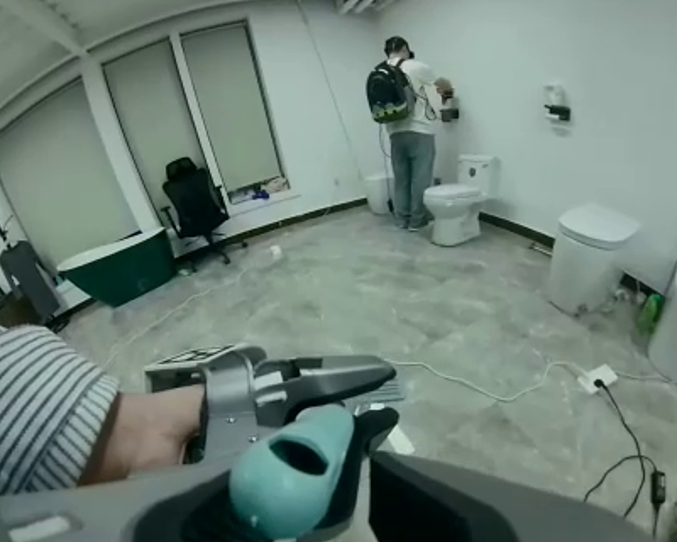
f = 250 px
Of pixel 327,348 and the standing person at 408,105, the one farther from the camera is the standing person at 408,105.
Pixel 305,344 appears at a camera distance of 1.27 metres.
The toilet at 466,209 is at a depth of 1.98 metres.
